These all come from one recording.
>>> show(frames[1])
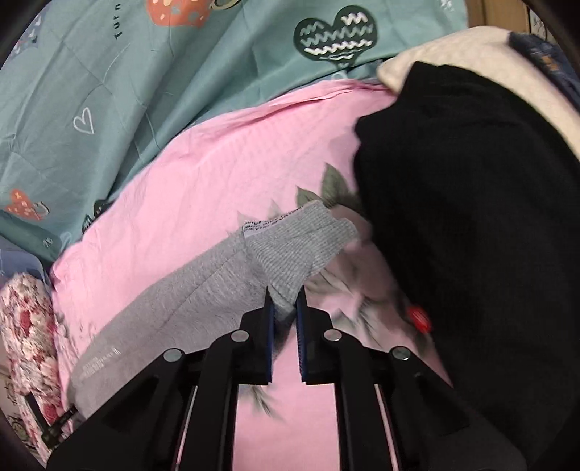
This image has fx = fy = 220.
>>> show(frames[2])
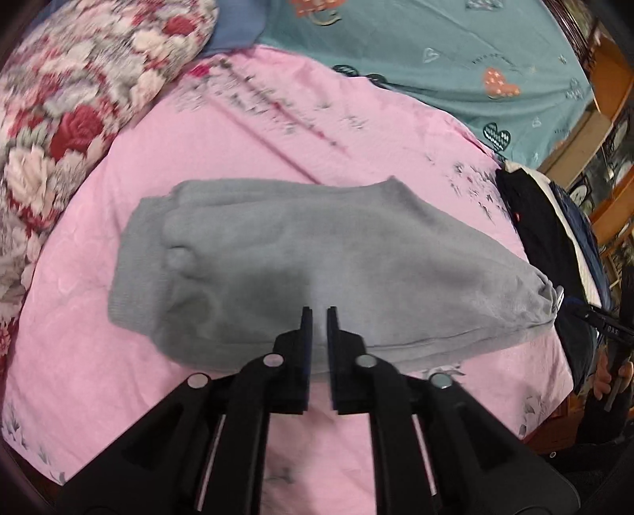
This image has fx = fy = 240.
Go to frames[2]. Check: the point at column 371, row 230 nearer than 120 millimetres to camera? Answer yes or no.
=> no
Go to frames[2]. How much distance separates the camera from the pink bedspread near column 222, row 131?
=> Somewhere near 280 millimetres.
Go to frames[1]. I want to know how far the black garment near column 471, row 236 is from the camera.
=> Estimated at 86 millimetres.
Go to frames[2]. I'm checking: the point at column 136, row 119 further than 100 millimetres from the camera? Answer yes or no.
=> yes
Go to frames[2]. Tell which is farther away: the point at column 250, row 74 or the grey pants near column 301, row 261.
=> The point at column 250, row 74 lies farther out.
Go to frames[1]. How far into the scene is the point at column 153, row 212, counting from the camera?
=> It's roughly 259 millimetres from the lens.
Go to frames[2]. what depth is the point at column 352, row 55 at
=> It's about 472 millimetres away.
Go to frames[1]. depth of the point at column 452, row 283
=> It's roughly 92 millimetres from the lens.
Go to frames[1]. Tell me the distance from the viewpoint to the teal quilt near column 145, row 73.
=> That's 188 millimetres.
